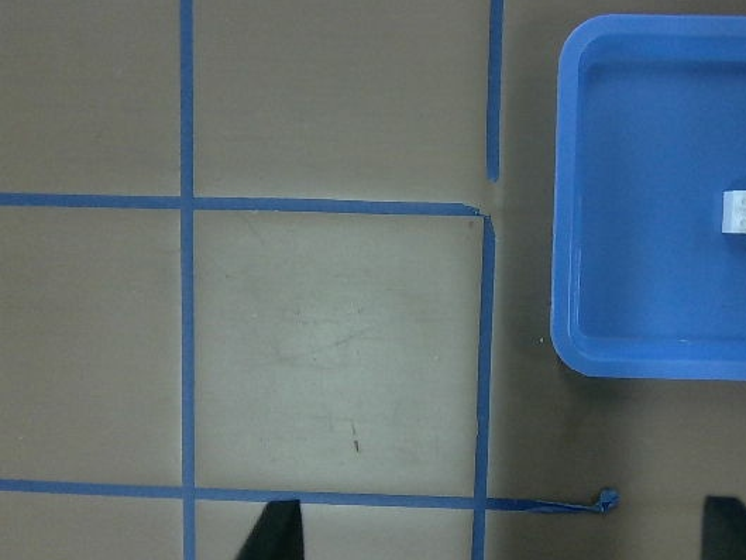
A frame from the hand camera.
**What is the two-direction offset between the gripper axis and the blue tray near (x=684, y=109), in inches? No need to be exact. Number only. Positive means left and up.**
[-6, 6]

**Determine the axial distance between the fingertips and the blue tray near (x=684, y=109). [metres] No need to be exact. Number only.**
0.36

